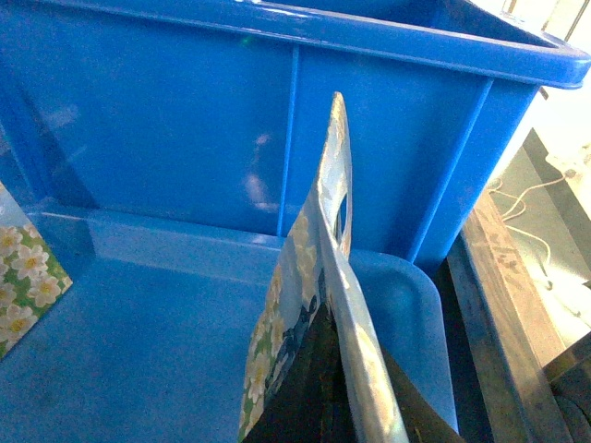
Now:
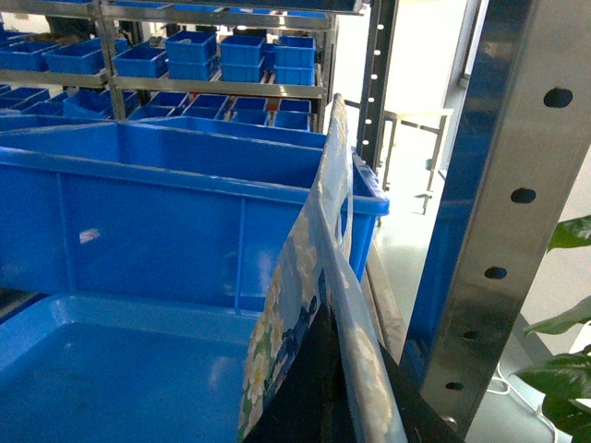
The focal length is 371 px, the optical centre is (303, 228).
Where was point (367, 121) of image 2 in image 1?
out of view
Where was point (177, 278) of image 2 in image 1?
[187, 181]
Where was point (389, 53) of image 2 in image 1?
out of view
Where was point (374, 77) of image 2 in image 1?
out of view
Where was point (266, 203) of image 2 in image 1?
[343, 50]
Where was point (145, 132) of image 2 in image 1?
out of view
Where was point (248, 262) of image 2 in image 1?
[302, 161]
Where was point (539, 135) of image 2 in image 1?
out of view
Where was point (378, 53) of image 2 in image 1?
out of view
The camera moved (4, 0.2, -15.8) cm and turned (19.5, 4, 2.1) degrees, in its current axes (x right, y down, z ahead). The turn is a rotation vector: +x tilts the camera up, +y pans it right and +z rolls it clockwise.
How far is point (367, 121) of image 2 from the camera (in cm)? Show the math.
Match in image 1: out of view, so can't triangulate
Estimated depth ≈ 82.3 cm
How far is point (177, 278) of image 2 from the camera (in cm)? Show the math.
Match in image 1: (187, 181)
Lens distortion: small
With the camera's turn undone = (187, 181) rotated by (-19.5, -4, -2.1) degrees = (156, 314)
Parallax in y = 314 − 278 = 36 px
Pixels from centre = 314 − 228 = 86 px
Depth = (focal length × move down − pixels from centre × move ahead) ÷ parallax = (371 × 0.2 − 86 × (-15.8)) ÷ 36 = (74.2 − (-1358.8)) ÷ 36 = 1433 ÷ 36 = 39.8 cm
